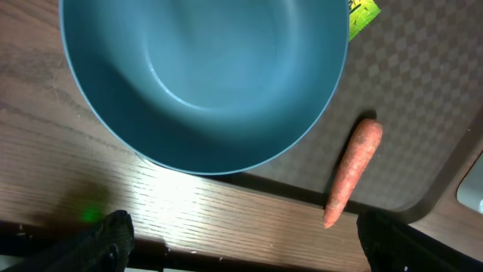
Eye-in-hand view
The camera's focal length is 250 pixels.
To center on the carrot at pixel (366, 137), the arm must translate right.
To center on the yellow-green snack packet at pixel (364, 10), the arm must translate right.
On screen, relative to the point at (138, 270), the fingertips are higher.
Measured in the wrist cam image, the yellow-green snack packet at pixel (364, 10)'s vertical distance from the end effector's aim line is 77 mm up.
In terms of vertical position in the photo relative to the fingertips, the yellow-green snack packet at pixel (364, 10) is further up.
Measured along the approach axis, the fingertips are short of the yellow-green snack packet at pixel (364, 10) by 185 mm.
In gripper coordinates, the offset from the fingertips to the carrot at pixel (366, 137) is 132 mm right, 43 mm down and 163 mm forward.
